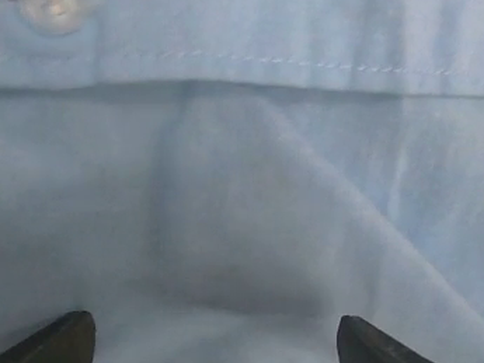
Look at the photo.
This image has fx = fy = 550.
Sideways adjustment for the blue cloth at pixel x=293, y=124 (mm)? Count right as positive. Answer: 19
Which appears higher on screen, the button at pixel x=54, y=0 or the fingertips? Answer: the button at pixel x=54, y=0
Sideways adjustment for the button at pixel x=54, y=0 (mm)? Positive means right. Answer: -30
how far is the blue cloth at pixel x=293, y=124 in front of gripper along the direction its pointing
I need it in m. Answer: 0.029
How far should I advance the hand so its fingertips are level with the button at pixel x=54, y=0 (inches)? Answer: 0.9
